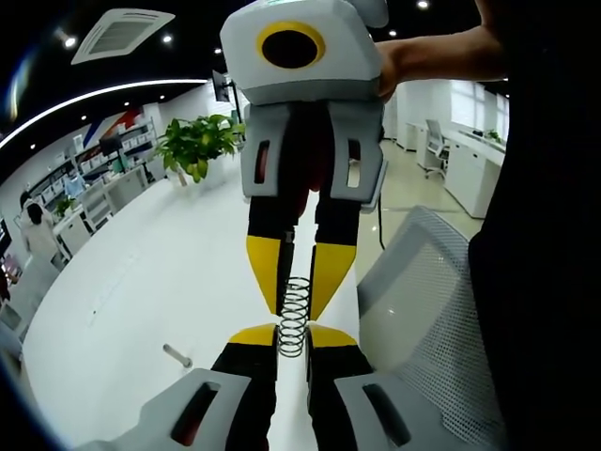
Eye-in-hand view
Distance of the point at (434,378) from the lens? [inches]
6 inches.
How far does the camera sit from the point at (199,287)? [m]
0.34 meters.
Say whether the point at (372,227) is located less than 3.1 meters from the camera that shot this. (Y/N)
Y.
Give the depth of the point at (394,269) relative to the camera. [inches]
10 inches.
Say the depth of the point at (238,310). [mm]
297 millimeters.
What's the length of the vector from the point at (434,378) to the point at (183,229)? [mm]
653 millimeters.
